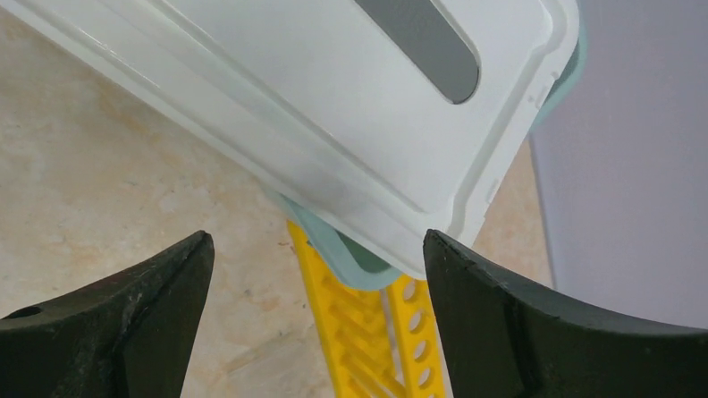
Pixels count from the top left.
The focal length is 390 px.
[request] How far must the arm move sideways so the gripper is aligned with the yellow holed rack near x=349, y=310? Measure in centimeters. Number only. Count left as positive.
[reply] -2.4
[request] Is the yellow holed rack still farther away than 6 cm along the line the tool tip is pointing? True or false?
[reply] True
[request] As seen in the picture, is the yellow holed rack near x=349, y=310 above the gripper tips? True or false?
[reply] False
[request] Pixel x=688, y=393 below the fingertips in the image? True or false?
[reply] True
